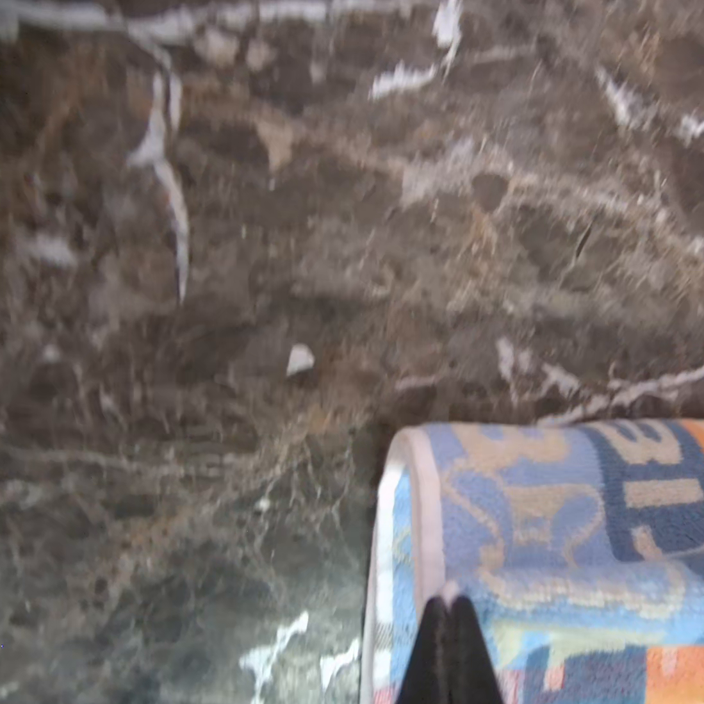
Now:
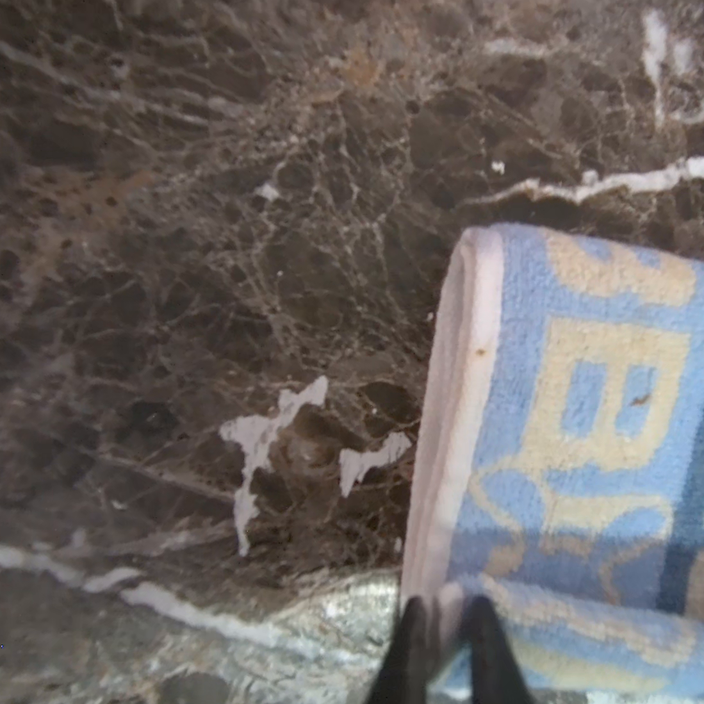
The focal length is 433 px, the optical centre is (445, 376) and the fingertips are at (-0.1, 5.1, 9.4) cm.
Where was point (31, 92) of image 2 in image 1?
[114, 479]
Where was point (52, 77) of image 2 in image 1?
[126, 468]
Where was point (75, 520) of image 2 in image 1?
out of view
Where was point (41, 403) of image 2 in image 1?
[122, 668]
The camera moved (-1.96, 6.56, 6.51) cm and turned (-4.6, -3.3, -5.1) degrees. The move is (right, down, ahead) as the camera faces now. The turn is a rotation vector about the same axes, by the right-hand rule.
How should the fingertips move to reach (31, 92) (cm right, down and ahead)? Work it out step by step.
Same point in image 1: (114, 479)
Lens distortion: small, but non-square pixels can throw off triangulation
Depth by eye ≈ 8.9 cm
Right of the camera ≈ -8.6 cm
Down from the camera ≈ -5.5 cm
From the fingertips = (right, down, depth) - fingertips = (-8.6, -5.5, 8.9) - (-0.1, 5.1, 9.4) = (-8.5, -10.6, -0.5) cm
If I closed now, would that point be between the fingertips? no
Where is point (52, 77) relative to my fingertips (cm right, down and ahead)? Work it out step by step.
Same point in image 1: (126, 468)
Lens distortion: small, but non-square pixels can throw off triangulation
Depth by eye ≈ 8.9 cm
Right of the camera ≈ -8.2 cm
Down from the camera ≈ -5.8 cm
From the fingertips = (right, down, depth) - fingertips = (-8.2, -5.8, 8.9) - (-0.1, 5.1, 9.4) = (-8.1, -10.9, -0.5) cm
If I closed now, would that point be between the fingertips? no
